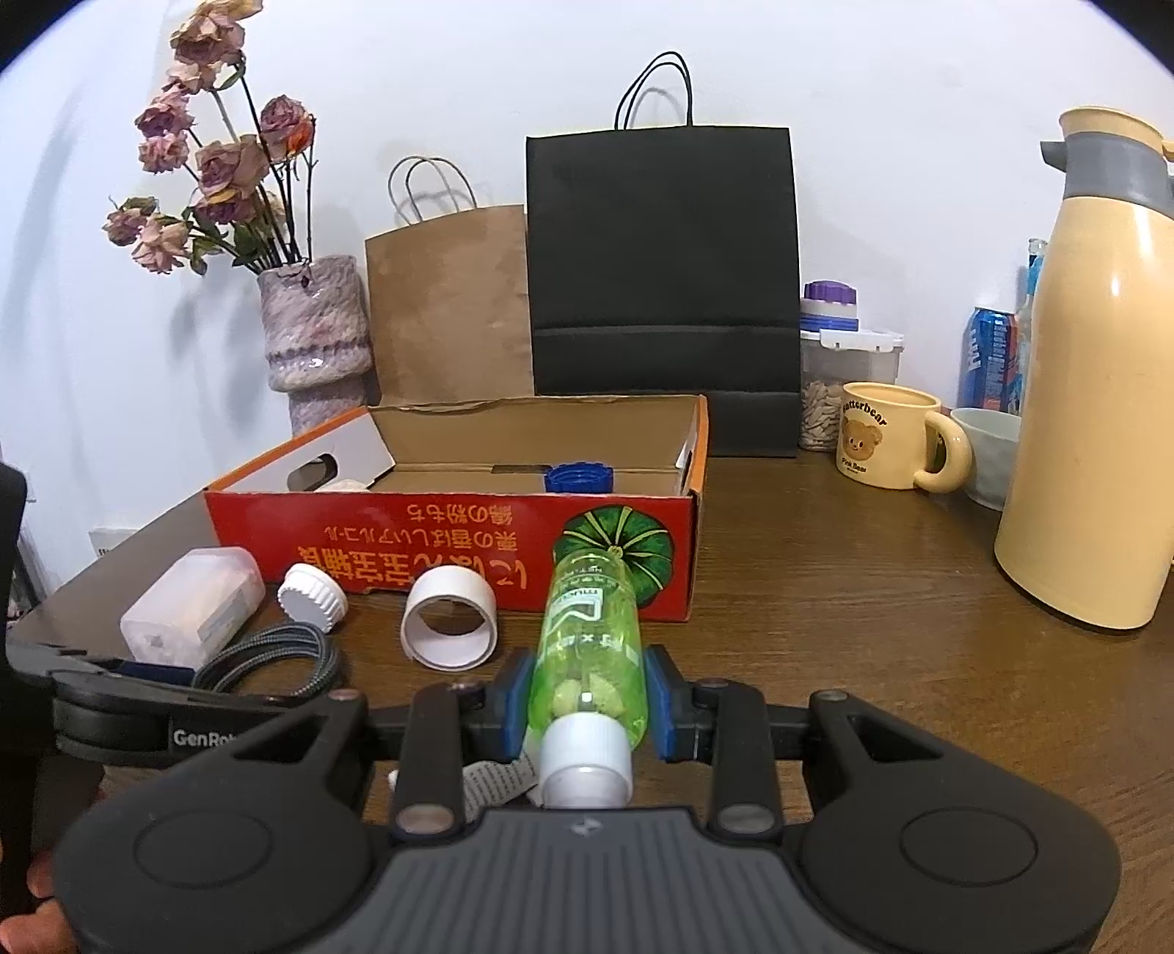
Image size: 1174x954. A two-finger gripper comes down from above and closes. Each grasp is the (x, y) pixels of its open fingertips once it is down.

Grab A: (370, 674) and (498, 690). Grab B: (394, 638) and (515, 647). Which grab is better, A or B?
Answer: B

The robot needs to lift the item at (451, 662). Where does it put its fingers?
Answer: [[384, 644], [524, 627]]

